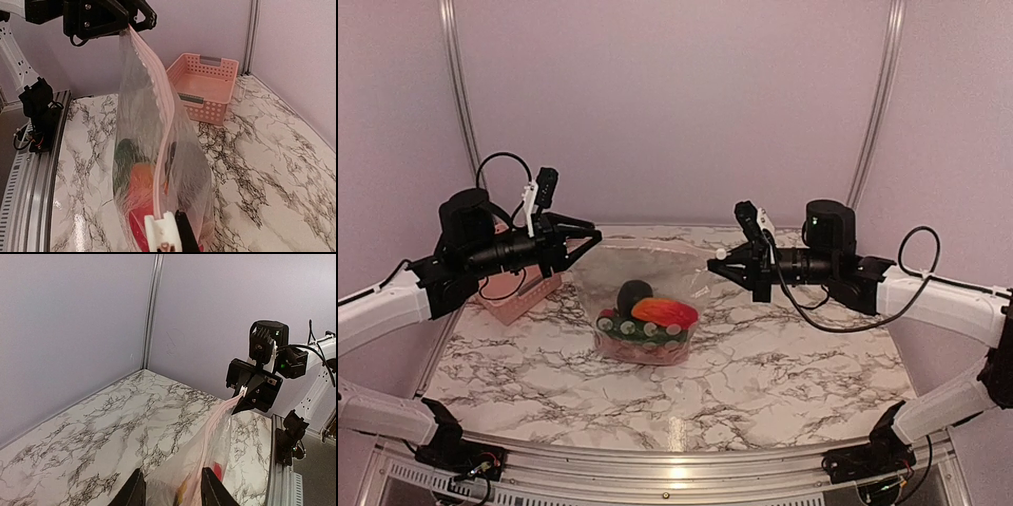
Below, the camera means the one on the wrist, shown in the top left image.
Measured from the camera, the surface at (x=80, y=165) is 0.465 metres away.
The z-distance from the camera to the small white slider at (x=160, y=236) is 0.074 metres.
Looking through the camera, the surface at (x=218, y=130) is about 0.551 metres away.
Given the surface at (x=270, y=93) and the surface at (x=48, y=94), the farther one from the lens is the surface at (x=270, y=93).
